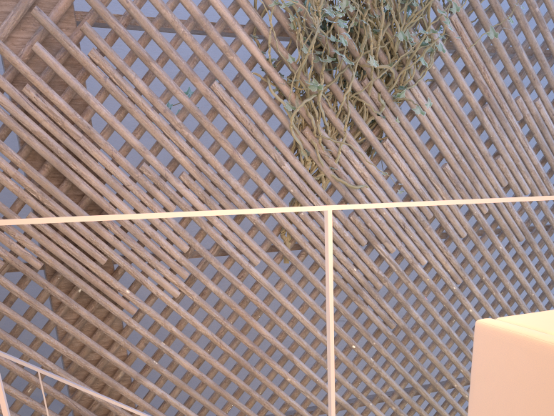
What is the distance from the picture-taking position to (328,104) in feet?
8.81

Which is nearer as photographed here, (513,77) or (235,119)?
(235,119)

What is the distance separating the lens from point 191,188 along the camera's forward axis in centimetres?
243

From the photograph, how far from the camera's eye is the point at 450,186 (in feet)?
9.50

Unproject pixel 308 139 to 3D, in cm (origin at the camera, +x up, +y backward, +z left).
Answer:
(25, -262, -13)

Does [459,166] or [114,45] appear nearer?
[459,166]

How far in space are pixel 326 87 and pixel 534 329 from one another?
6.67 ft

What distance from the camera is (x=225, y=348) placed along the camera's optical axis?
2463mm

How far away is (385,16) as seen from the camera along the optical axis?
111 inches

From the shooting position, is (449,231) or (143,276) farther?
(449,231)

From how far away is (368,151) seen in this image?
289cm

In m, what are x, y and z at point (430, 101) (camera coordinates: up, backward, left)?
(0.38, -2.55, -0.59)

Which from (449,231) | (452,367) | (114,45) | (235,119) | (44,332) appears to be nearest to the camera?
(44,332)

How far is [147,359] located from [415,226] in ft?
4.44

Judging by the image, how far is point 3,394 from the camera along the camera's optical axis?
0.91 meters

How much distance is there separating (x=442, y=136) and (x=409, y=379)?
3.61ft

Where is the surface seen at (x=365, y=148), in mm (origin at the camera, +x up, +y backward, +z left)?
(233, -2788, -382)

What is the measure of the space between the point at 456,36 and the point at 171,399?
1.93 metres

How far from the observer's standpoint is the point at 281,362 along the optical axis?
2.63m

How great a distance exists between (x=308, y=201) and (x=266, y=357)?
668 millimetres

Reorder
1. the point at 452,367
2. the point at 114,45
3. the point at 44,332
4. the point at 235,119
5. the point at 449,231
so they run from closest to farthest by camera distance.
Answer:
the point at 44,332, the point at 235,119, the point at 449,231, the point at 114,45, the point at 452,367

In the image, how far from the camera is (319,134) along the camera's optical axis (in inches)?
103

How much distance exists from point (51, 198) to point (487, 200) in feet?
5.38
